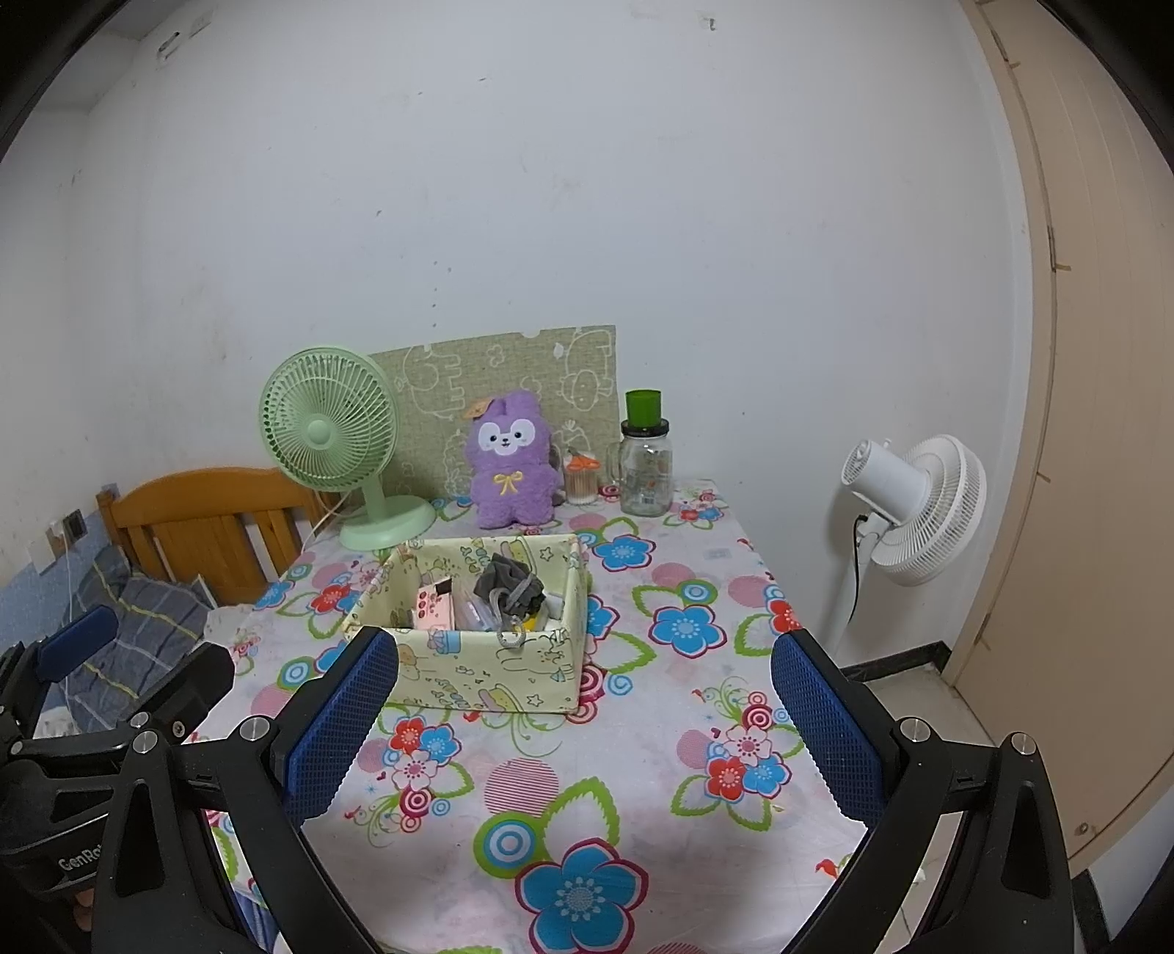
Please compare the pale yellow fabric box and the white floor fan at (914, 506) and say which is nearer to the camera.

the pale yellow fabric box

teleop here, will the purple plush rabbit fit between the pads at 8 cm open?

no

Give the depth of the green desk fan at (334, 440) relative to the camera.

approx. 53.8 cm

